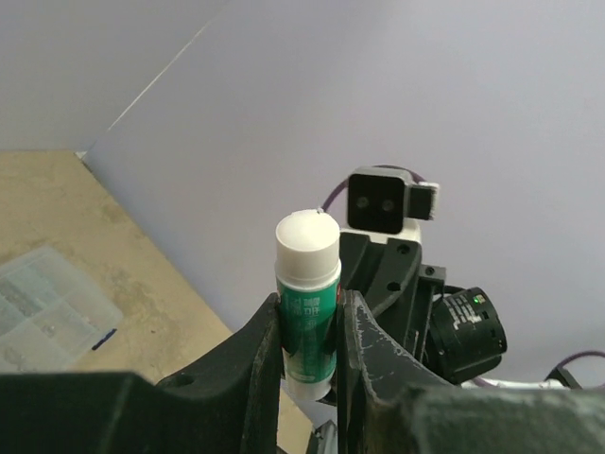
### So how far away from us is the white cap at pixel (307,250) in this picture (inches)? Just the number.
4.1

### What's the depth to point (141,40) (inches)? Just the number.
26.5

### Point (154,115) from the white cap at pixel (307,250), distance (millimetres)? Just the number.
784

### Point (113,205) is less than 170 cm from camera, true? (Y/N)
Y

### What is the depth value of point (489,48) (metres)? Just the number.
0.641

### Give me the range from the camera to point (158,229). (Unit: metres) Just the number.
0.841

